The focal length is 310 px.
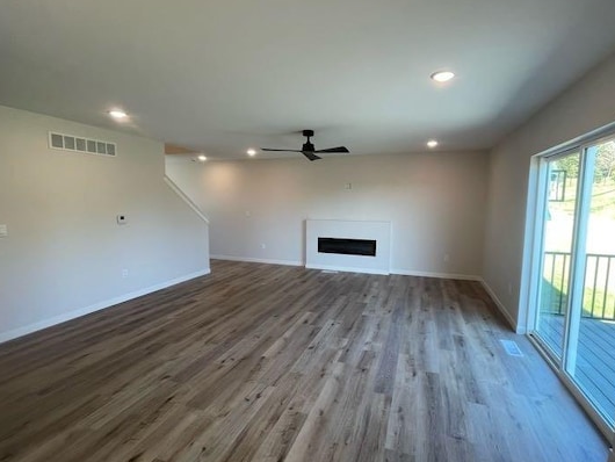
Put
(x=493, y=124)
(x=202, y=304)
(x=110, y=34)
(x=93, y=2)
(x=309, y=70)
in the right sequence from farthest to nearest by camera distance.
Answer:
(x=202, y=304), (x=493, y=124), (x=309, y=70), (x=110, y=34), (x=93, y=2)

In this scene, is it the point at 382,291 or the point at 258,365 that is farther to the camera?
the point at 382,291

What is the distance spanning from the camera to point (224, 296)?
5.00m

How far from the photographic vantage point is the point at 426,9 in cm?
152

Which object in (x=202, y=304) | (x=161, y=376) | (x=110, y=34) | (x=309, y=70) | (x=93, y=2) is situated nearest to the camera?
(x=93, y=2)

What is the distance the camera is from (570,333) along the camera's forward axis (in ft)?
8.17

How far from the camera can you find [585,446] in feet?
6.07

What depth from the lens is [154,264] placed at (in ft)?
17.4

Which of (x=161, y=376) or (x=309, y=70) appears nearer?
(x=309, y=70)

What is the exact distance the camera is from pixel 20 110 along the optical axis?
353 cm

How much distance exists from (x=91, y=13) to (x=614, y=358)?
4524 millimetres

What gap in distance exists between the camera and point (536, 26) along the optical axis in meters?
1.59

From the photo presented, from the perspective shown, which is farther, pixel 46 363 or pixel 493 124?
pixel 493 124

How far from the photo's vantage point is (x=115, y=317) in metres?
4.15

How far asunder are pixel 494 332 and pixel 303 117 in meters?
3.37

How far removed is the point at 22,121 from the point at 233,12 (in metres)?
3.34

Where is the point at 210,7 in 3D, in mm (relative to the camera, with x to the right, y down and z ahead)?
(-481, -1128, 1589)

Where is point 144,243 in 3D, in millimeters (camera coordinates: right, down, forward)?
(-2552, 190, 5060)

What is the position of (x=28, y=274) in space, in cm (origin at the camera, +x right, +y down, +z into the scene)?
(-312, 49, 368)

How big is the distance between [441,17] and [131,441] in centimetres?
308

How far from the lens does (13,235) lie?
3549 millimetres

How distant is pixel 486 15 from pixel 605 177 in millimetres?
1648

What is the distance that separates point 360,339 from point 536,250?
224cm
